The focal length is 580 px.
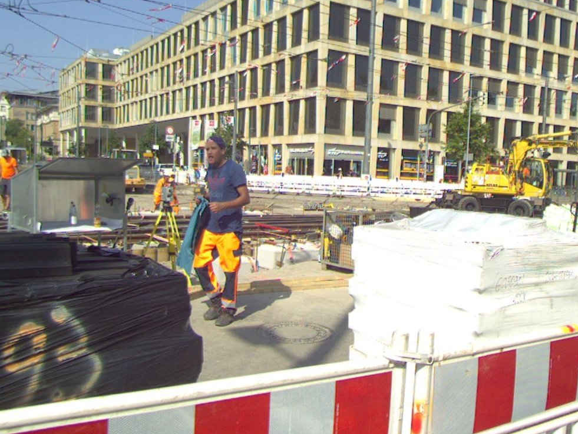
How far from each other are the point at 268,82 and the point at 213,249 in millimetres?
50090

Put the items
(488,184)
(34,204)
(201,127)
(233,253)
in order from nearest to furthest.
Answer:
(233,253) → (34,204) → (488,184) → (201,127)

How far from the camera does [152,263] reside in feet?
39.0

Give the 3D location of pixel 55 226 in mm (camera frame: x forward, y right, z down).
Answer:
(8035, -3175, 115)

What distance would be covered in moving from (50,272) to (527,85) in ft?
199

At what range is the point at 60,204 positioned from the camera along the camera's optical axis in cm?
892

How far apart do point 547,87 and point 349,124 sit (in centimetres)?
2690

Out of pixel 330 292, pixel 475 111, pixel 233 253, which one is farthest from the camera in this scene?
pixel 475 111

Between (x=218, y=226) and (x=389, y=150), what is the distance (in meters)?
47.6

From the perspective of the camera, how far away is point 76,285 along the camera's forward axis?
9.49 meters

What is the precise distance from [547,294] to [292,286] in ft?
17.1

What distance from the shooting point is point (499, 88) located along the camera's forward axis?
58.2 m

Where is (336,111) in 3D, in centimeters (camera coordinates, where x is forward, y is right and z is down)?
(4891, 399, -859)

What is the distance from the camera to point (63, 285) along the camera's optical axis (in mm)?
9289

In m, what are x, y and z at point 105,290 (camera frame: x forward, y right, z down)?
(9.37, -2.91, 1.12)

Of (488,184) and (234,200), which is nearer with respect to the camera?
(234,200)

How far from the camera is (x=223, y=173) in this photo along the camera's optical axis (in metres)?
5.86

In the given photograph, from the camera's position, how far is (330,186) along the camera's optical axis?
33.4m

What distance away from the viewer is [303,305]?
665cm

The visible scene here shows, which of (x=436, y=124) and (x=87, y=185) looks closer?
(x=87, y=185)

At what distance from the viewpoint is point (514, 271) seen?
2.43 meters

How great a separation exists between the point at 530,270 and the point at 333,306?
170 inches
